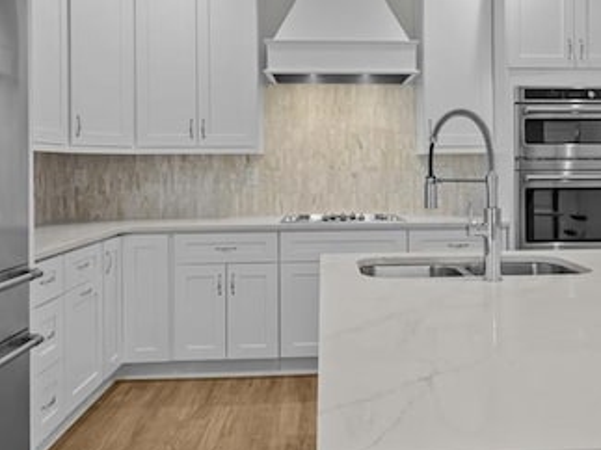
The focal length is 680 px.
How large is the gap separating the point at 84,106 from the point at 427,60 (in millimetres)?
2007

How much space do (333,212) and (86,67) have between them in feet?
5.75

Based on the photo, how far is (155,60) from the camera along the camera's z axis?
4.10m

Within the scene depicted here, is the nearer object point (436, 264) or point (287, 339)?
point (436, 264)

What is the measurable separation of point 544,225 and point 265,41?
6.56ft

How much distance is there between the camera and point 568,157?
3880 millimetres

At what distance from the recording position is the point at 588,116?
3855mm

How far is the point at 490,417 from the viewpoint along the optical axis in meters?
0.78

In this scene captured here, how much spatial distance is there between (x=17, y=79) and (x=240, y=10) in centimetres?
193

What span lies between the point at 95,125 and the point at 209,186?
2.96ft

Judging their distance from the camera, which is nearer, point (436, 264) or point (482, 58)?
point (436, 264)

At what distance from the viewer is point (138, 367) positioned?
4.07 m

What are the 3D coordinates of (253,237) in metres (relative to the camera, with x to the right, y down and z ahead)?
(-0.26, 0.07, 3.97)

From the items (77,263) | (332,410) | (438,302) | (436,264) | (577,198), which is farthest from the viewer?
(577,198)

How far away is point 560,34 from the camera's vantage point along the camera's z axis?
384cm

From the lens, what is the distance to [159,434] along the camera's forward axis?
3200 mm

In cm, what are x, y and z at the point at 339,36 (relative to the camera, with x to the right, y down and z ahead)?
(24, -115, 409)

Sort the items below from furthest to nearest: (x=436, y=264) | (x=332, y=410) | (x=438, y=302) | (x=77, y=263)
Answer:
1. (x=77, y=263)
2. (x=436, y=264)
3. (x=438, y=302)
4. (x=332, y=410)

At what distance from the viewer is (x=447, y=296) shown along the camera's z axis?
4.82 ft

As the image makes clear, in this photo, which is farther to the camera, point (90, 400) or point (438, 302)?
point (90, 400)

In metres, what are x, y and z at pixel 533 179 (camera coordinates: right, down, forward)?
(1.37, -0.27, 3.91)

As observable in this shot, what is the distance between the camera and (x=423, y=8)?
4122mm

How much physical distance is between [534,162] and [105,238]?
2424 millimetres
